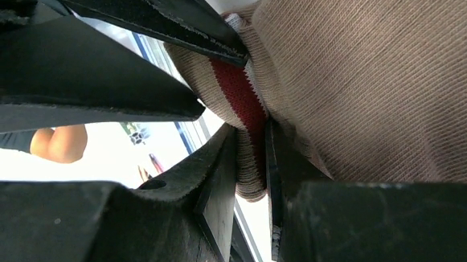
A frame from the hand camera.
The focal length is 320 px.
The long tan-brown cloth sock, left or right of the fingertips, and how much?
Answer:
3 centimeters right.
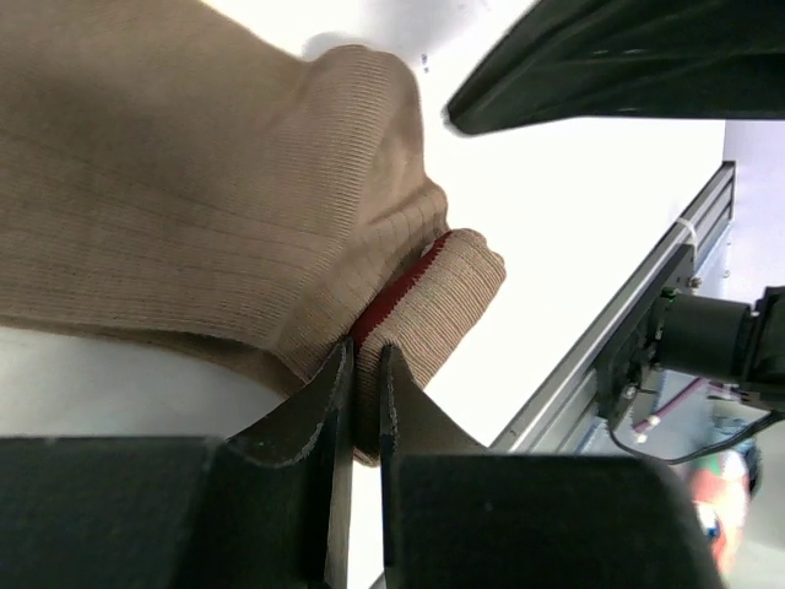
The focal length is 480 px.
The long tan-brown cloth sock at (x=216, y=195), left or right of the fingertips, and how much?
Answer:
4 centimeters left.
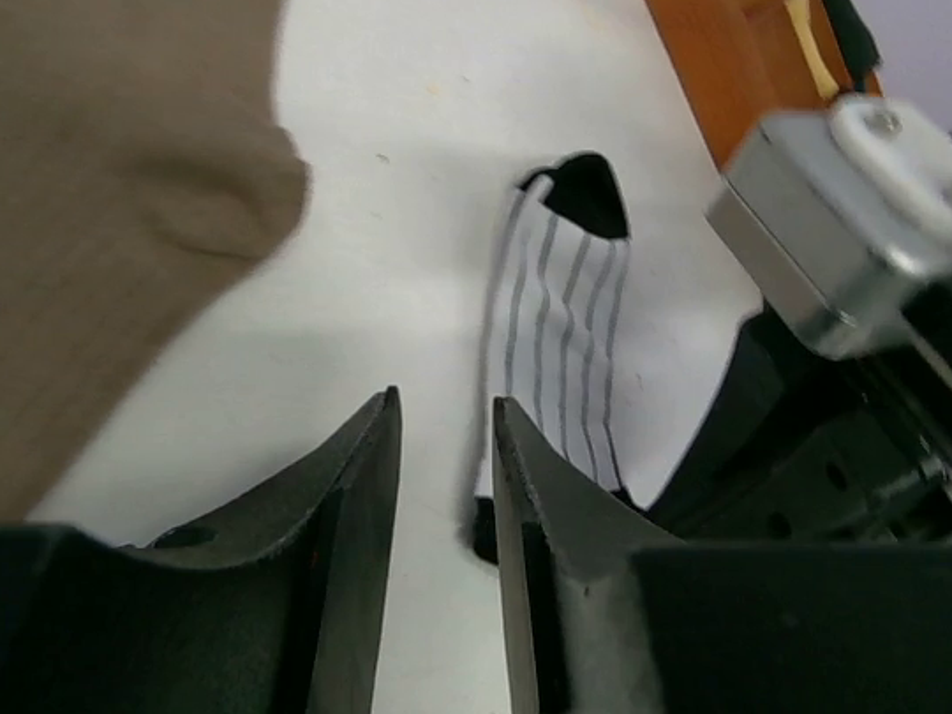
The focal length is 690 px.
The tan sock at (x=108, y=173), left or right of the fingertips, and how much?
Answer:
9 centimeters left.
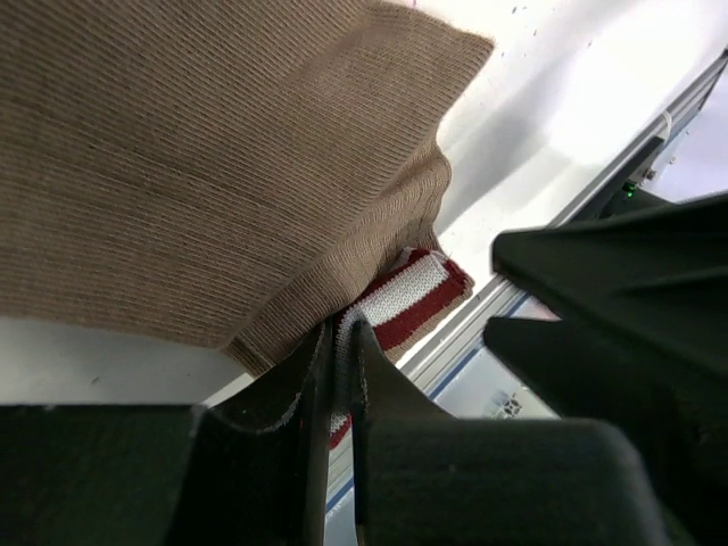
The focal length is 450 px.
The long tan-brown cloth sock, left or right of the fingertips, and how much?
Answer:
2 centimeters left.
